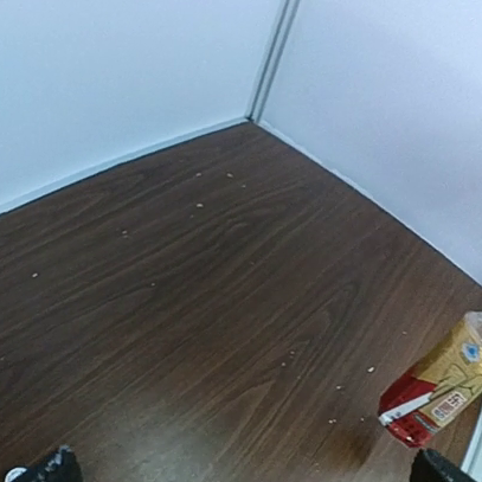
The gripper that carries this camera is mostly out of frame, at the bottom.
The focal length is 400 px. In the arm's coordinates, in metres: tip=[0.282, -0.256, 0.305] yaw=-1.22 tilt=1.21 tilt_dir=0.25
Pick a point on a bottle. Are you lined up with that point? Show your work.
Bottle: pixel (469, 359)
Spot straight below the gripper: below the image
Error right in the image ≈ 0.232 m
Error up in the image ≈ 0.130 m
Image right, in the arm's axes = (cos(yaw), sin(yaw)) = (cos(-1.22), sin(-1.22)) = (0.344, -0.939)
Image up, in the arm's axes = (-sin(yaw), cos(yaw)) = (0.939, 0.344)
Move = error right × image right + error up × image up = 0.232 × (0.344, -0.939) + 0.130 × (0.939, 0.344) = (0.202, -0.173) m
Goal = tip + move = (0.282, -0.256) + (0.202, -0.173) = (0.484, -0.429) m
Distance to move = √(0.202² + (-0.173)²) = 0.266 m
Lined up (within 0.02 m)? 0.266 ≥ 0.02, so no
